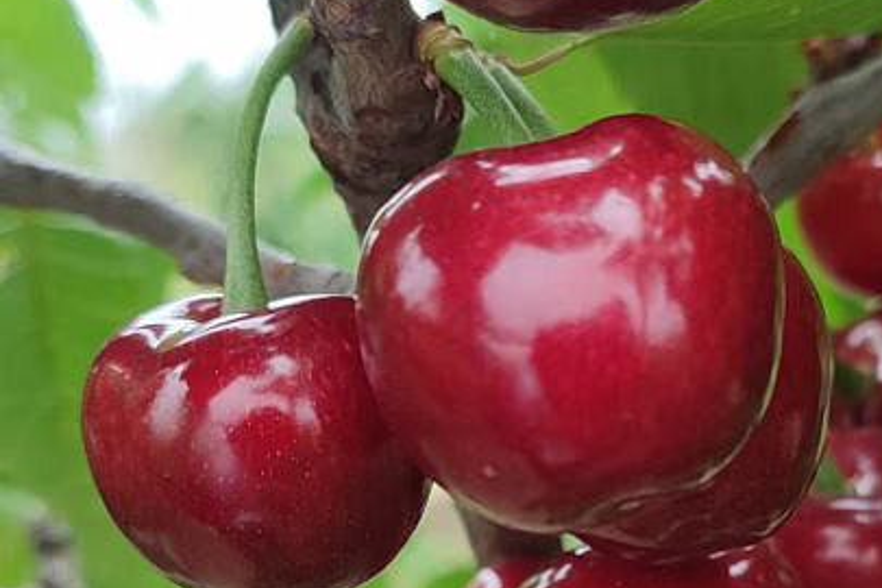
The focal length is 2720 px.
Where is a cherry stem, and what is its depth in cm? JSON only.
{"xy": [247, 166], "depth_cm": 18.1}
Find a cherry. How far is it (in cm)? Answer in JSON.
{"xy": [571, 316], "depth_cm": 16.2}
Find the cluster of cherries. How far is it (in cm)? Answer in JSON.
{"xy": [597, 336], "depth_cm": 16.3}
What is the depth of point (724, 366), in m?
0.16
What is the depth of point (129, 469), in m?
0.18
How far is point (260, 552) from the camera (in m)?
0.18
